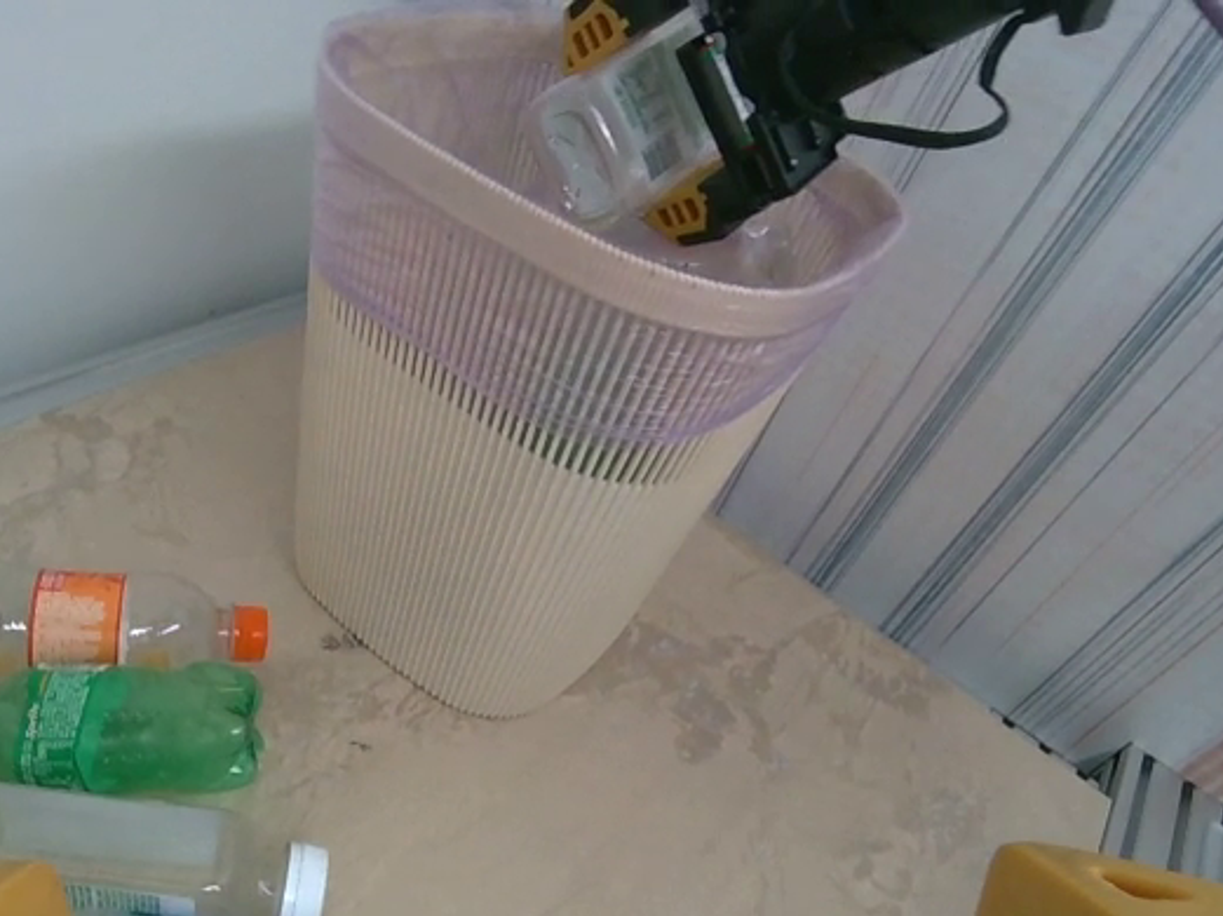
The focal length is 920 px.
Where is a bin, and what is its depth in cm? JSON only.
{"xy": [470, 520], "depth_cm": 43.5}
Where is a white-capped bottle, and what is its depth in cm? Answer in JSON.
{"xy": [142, 856], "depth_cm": 36.8}
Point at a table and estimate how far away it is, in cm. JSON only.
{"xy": [775, 893], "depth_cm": 50.7}
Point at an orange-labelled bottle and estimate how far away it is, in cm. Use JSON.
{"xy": [95, 621], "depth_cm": 44.4}
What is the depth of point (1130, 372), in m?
0.579
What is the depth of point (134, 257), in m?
0.716
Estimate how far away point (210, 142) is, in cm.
70.5
